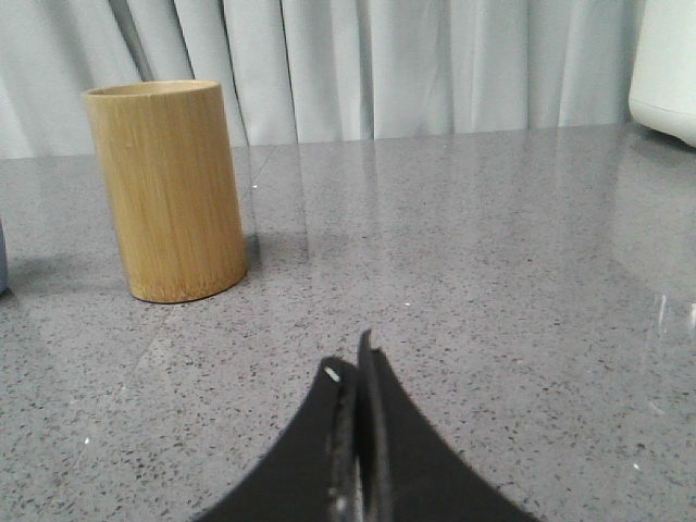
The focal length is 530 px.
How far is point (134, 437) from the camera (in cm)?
23.6
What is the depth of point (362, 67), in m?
0.722
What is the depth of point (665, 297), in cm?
31.4
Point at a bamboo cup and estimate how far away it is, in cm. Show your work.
Position in the image: (158, 131)
Edges: (109, 200), (234, 181)
Size in pixels = √((234 − 109)² + (200 − 181)²) = 126 px
True size ≈ 7.6 cm
Distance = focal length × true size / size in pixels = 530 × 7.6 / 126 = 32.0 cm
